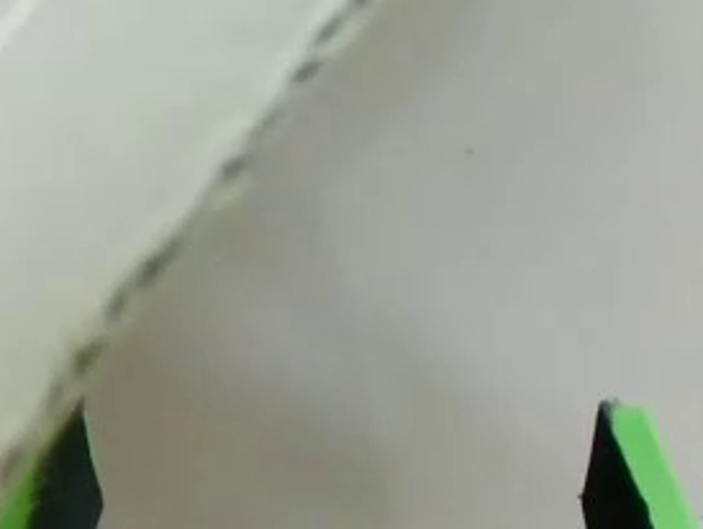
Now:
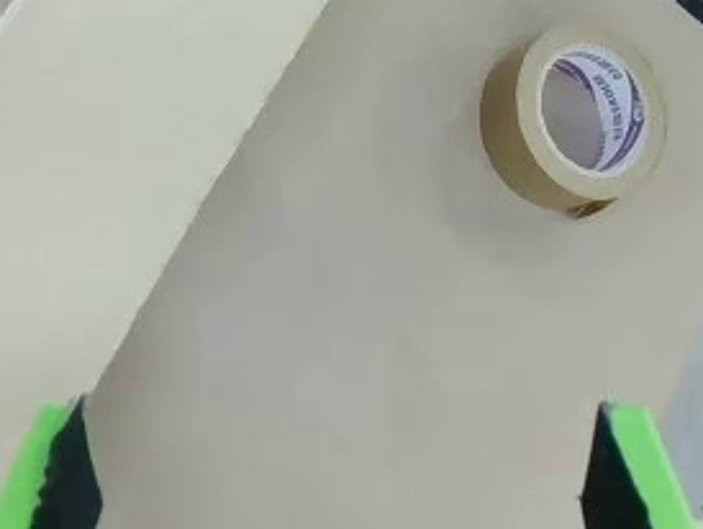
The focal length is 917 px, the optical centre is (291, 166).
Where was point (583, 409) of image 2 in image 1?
out of view
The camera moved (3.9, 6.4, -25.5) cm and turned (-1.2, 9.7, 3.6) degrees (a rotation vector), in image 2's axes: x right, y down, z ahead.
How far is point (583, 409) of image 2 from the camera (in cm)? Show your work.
Same point in image 1: out of view, so can't triangulate
Depth ≈ 55.3 cm
